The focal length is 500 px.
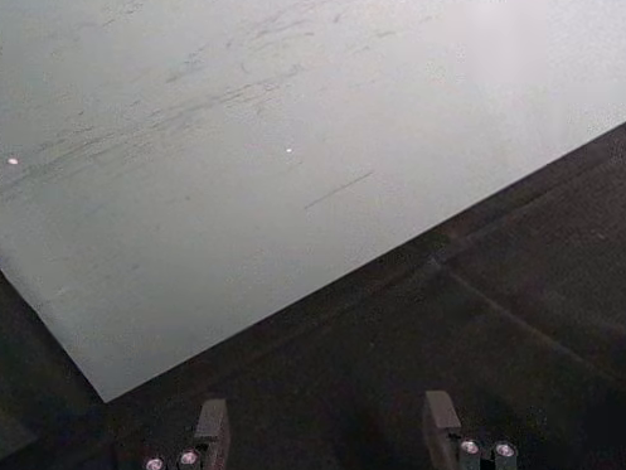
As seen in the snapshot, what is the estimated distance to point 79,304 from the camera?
2.250 ft

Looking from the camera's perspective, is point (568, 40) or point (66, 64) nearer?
point (66, 64)

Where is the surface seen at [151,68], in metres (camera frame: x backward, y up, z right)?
(-0.616, 0.210, -0.204)

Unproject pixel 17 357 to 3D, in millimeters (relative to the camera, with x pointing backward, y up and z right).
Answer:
(-612, -151, -367)

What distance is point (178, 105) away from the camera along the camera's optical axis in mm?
641

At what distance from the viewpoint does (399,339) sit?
14.30 inches

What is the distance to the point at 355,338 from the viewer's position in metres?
0.379

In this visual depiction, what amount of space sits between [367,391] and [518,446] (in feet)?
0.323

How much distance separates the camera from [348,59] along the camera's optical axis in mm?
700

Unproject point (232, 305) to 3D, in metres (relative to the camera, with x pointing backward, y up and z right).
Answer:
(-0.767, -0.108, -0.124)

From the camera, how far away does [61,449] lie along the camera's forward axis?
0.394 metres

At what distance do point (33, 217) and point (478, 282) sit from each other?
0.546m

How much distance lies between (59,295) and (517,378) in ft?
1.955

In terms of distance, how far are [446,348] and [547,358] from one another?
0.063 meters

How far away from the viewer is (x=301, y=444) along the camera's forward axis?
1.038 ft

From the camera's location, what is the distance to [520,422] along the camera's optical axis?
28.2 cm

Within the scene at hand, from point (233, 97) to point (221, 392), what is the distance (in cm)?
41.7

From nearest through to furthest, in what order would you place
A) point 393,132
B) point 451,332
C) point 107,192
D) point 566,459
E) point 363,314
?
point 566,459, point 451,332, point 363,314, point 107,192, point 393,132

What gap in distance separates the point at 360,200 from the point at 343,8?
0.931ft

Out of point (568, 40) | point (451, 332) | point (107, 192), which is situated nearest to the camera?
point (451, 332)

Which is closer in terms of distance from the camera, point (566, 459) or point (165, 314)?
point (566, 459)

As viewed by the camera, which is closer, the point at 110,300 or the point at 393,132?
the point at 110,300

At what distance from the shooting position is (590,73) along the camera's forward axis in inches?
33.78
